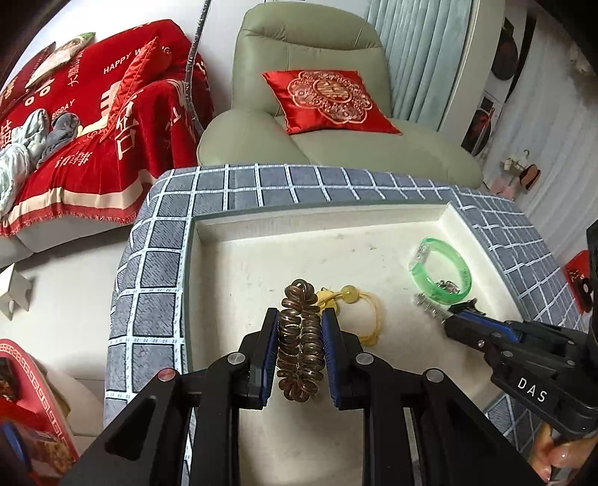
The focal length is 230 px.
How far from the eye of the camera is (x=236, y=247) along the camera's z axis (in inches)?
7.69

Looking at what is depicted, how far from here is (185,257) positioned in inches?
5.71

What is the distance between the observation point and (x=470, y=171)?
0.612m

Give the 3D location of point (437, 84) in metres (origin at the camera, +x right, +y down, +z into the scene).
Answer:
(0.636, -0.800, 0.713)

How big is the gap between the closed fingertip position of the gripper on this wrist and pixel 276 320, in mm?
27

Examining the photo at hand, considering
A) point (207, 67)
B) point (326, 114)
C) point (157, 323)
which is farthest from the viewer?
point (207, 67)

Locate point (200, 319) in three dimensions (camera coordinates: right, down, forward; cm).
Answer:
(-6.9, 4.3, 14.1)

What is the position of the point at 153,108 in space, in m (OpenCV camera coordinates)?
(-0.391, -0.388, 0.423)

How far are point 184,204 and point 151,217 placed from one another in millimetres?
40

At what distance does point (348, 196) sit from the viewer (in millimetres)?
273

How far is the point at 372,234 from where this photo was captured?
0.226 metres

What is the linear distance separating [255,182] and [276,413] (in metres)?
0.240

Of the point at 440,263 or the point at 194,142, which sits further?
the point at 194,142

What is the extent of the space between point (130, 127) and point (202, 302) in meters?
0.607

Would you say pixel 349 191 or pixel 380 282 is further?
pixel 349 191

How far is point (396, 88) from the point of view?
90.9cm

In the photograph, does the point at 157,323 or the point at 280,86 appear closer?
the point at 157,323

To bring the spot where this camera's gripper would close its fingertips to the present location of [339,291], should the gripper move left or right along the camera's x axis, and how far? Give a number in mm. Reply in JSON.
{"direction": "right", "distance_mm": 28}

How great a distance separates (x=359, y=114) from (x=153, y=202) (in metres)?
0.706

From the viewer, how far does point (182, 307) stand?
0.403 ft

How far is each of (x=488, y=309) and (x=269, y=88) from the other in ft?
3.099

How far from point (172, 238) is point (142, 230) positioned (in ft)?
0.130

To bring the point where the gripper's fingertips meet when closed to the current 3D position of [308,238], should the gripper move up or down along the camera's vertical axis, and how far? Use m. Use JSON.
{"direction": "up", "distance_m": 0.051}

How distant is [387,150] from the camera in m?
0.588

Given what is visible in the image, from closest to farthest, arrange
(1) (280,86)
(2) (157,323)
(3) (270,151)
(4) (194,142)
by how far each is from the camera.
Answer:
(2) (157,323), (3) (270,151), (4) (194,142), (1) (280,86)

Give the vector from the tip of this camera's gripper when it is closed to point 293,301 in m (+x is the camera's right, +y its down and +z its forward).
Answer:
(-0.004, -0.011, -0.012)

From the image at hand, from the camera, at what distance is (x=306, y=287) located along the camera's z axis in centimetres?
12.2
